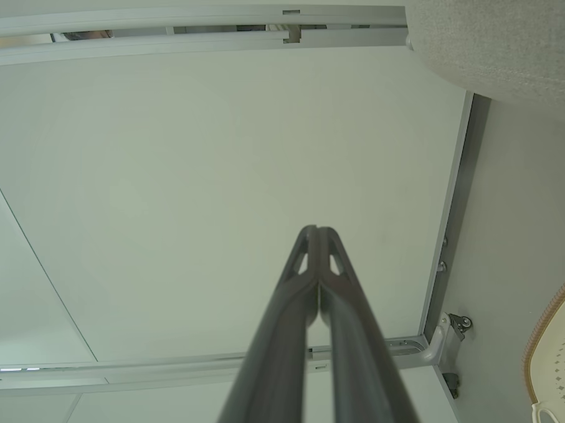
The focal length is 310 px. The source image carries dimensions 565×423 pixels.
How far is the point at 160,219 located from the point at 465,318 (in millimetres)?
905

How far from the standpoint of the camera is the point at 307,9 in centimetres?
61.1

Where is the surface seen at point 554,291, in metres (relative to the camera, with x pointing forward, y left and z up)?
(0.546, -0.535, -0.159)

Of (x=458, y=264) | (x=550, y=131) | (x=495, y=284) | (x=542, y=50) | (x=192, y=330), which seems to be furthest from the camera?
(x=192, y=330)

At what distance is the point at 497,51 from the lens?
0.219 m

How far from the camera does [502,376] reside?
0.715 m

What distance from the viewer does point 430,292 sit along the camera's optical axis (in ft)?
3.163

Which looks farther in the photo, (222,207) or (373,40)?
(222,207)

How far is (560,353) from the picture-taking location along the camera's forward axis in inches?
16.42

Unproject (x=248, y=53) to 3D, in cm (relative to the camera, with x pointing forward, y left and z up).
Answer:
(65.5, 7.2, 33.8)

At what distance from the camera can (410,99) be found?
0.687m

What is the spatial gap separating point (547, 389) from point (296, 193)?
2.039 feet

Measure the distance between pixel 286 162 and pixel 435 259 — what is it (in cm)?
55.0

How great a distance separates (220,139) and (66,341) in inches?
35.74

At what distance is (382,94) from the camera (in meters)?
0.684

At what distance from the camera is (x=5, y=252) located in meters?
0.903

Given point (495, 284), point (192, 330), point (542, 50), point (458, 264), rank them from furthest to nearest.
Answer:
point (192, 330)
point (458, 264)
point (495, 284)
point (542, 50)

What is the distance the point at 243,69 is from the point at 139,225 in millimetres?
496

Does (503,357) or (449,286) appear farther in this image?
(449,286)

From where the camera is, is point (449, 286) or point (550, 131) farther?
point (449, 286)

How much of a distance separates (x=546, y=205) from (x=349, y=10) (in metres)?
0.558

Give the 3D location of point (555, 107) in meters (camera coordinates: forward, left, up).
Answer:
(0.200, -0.198, 0.076)

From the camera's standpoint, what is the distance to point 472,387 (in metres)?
0.853
